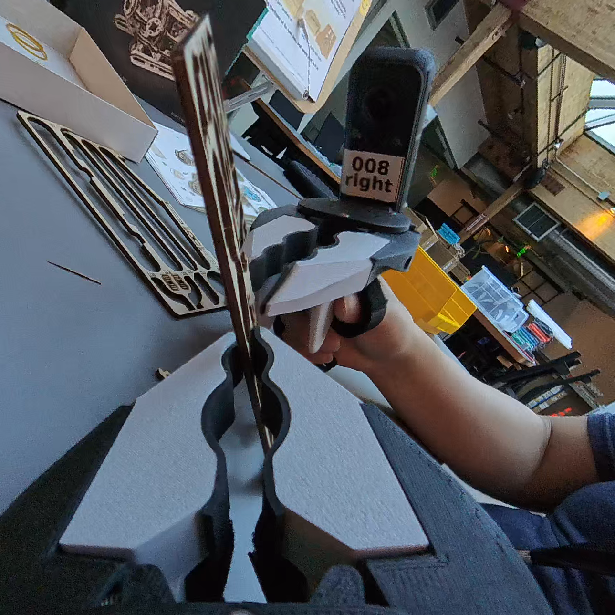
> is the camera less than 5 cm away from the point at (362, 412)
no
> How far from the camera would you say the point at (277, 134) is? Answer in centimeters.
291.1 cm, roughly.
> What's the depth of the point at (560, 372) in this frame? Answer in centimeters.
The point at (560, 372) sits about 208.9 cm away.
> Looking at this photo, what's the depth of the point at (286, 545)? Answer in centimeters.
Around 6.7 cm.
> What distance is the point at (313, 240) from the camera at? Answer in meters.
Looks like 0.230 m.
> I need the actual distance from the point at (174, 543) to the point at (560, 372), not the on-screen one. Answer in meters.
approx 2.406 m
